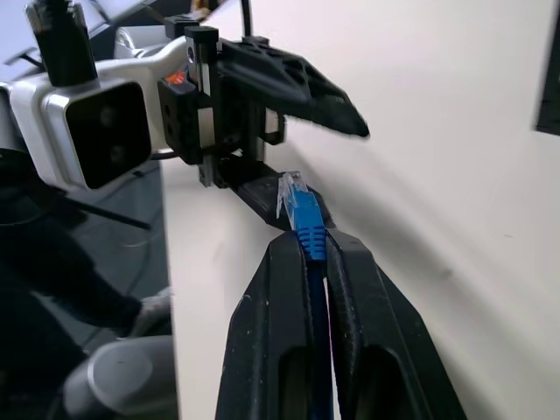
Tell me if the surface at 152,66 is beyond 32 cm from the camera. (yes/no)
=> no
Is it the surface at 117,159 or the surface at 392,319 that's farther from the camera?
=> The surface at 117,159, I'd say.
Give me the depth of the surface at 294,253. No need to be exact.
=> Its depth is about 8 cm.
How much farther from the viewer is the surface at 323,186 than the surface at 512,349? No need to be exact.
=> Looks like 10 cm.
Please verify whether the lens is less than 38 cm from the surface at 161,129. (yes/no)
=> yes
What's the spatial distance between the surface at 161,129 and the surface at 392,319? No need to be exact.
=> Estimated: 15 cm.
